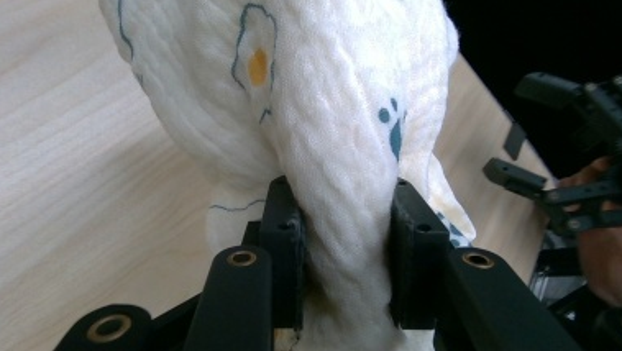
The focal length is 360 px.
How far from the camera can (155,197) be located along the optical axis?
0.188 metres

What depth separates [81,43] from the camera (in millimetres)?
189

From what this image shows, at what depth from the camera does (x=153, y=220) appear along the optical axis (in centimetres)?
18.4

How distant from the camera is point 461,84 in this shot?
0.367 meters

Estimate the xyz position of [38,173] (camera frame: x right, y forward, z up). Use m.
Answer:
(-0.128, 0.164, 0.001)

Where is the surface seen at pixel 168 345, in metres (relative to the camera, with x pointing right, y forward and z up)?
(-0.025, 0.062, -0.030)

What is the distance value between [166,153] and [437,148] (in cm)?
22.9

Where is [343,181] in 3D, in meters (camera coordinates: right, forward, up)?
(0.007, 0.081, -0.001)

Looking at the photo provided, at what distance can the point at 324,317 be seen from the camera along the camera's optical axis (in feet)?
0.302

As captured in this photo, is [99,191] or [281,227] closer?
[281,227]

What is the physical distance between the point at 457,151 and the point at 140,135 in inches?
10.60

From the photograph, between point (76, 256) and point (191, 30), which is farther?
point (76, 256)

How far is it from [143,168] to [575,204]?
286 millimetres

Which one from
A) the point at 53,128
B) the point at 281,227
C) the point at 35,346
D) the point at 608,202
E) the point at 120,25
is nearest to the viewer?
the point at 281,227

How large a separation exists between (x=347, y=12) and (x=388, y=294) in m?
0.066

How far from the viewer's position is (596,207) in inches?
9.72

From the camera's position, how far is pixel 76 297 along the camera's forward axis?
16.0cm

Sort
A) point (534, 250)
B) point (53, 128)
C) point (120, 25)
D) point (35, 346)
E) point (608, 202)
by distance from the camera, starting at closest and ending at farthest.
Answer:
point (120, 25)
point (35, 346)
point (53, 128)
point (608, 202)
point (534, 250)

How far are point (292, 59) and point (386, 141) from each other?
28 mm

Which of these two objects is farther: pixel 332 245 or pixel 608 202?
pixel 608 202

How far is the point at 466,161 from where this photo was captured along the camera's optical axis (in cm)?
33.7

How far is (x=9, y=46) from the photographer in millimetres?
172

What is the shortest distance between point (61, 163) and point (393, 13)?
16.8 centimetres
